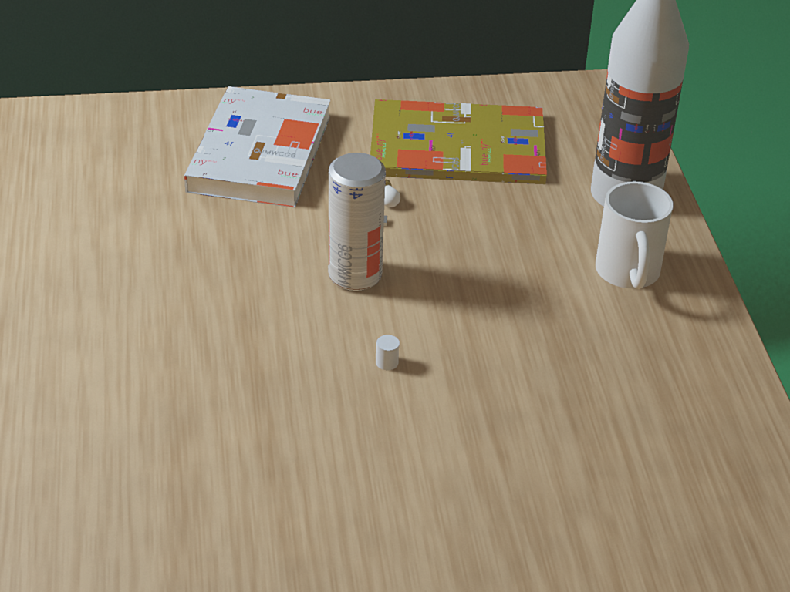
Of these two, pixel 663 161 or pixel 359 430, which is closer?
pixel 359 430

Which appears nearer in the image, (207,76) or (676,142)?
(207,76)

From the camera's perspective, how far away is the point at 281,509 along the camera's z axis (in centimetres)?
129.6

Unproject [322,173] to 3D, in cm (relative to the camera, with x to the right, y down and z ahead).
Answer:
(-7.8, -13.1, 165.9)

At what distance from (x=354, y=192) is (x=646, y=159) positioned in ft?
1.09

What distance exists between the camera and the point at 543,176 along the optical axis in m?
1.65

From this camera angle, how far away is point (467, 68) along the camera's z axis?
2081mm

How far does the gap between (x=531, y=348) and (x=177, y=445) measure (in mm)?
348

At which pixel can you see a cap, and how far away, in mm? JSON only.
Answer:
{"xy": [387, 352], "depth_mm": 1415}

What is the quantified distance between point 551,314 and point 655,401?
145 mm

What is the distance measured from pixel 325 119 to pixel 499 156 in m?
0.20

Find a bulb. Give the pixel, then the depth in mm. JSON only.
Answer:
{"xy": [391, 195], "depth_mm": 1604}

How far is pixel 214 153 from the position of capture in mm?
1641

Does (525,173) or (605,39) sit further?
(605,39)

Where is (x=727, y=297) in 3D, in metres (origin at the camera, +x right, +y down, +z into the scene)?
(0.329, 0.001, 1.525)

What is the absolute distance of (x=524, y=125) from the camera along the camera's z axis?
5.640 ft

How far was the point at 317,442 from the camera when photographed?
135.6 cm

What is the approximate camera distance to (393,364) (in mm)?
1427

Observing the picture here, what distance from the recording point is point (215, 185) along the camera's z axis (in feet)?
5.30
